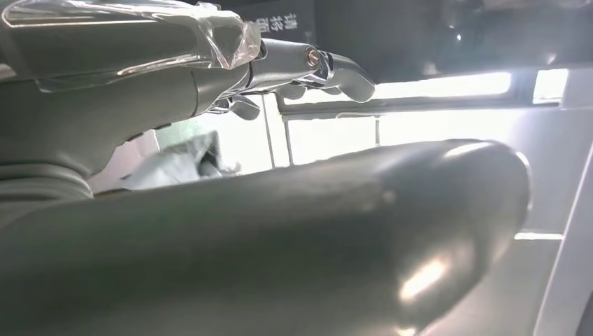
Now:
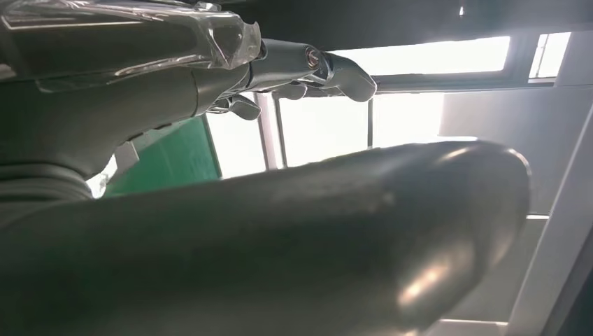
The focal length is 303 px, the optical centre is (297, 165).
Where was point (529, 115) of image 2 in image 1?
[535, 134]
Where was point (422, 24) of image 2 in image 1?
[417, 67]
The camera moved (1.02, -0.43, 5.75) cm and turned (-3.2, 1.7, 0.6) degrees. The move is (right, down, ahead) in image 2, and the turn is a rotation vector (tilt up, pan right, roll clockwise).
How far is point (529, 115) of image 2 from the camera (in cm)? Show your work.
In image 1: (535, 134)
Lens distortion: small
Without the rotation = (535, 134) rotated by (3.2, -1.7, -0.6) degrees = (522, 115)
Disparity in x = 522 − 529 = -7 px, too small to triangulate
Depth ≈ 162.2 cm
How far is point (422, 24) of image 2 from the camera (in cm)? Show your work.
In image 1: (417, 67)
Lens distortion: small
Without the rotation = (417, 67) rotated by (3.2, -1.7, -0.6) degrees = (408, 48)
Disparity in y = 48 − 24 = 24 px
Pixels from centre = 48 − 165 = -117 px
Depth = (focal length × move down − pixels from centre × move ahead) / disparity = (303 × (-0.43) − (-117) × 5.75) / 24 = (-130.29 − (-672.75)) / 24 = 542.46 / 24 = 22.6 cm
